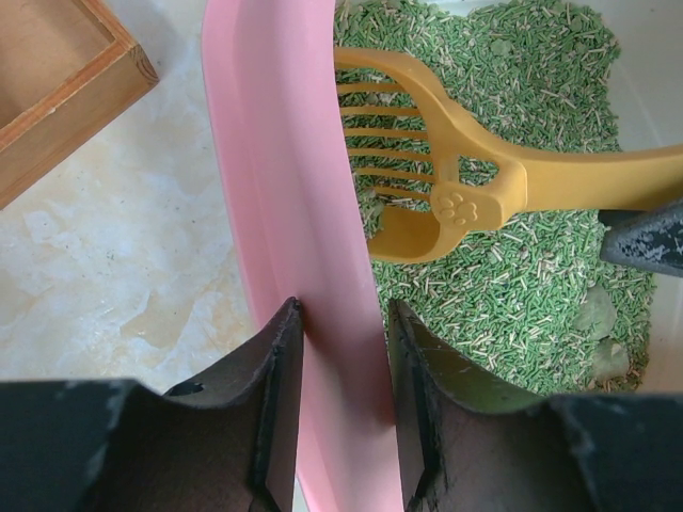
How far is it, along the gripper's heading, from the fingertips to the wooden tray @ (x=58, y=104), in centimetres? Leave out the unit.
8.1
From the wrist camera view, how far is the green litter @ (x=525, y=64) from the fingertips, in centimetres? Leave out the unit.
21.9
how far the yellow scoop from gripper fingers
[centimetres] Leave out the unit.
7.9
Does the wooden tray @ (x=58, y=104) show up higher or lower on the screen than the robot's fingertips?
Higher
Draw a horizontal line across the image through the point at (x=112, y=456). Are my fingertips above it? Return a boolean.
True
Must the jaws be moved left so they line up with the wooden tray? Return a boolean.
True
